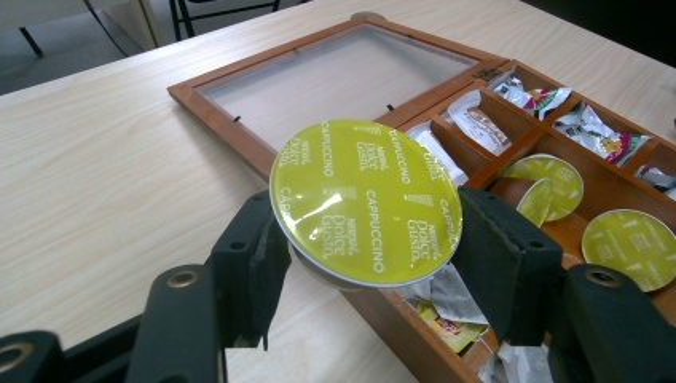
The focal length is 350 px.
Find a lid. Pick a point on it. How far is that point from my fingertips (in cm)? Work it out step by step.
Where the fingertips would meet: pixel (367, 214), depth ≈ 11.4 cm
Lid: pixel (367, 209), depth ≈ 8.6 cm
Ahead = object depth − fingertip depth = 8.6 − 11.4 = -2.8 cm
Right of the fingertips ≈ -0.2 cm
Down from the fingertips ≈ -0.3 cm
Distance = √(ahead² + right² + down²) = √((-2.8)² + (-0.2)² + (-0.3)²) = 2.8 cm
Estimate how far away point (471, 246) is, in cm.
8.9
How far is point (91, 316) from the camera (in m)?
0.205
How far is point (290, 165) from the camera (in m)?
0.091
